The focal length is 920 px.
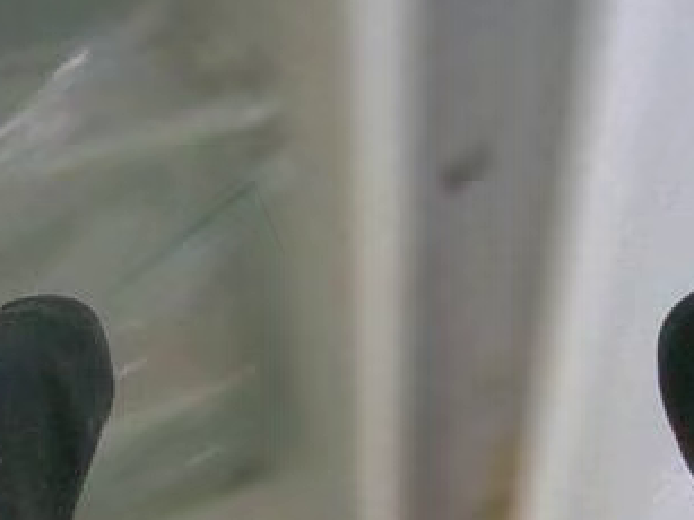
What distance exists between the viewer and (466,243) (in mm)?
262

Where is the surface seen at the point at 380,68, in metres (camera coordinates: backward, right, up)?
(-0.245, 0.009, 0.050)

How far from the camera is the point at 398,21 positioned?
23.3 cm

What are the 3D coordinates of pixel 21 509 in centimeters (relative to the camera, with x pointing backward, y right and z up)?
(-7.4, -2.6, -2.0)

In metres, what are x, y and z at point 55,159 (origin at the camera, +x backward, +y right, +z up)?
(-0.351, -0.111, 0.038)

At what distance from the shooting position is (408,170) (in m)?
0.257

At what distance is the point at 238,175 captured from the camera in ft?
1.191

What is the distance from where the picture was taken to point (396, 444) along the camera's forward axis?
1.108ft

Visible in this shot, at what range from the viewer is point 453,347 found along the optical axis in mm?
287

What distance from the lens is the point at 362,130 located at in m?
0.264

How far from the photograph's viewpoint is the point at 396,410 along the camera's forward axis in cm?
32.5

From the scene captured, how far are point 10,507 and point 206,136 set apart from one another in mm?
297

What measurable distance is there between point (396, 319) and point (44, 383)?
22.3 cm

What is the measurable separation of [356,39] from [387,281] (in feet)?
0.257

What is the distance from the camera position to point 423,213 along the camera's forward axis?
0.862 ft
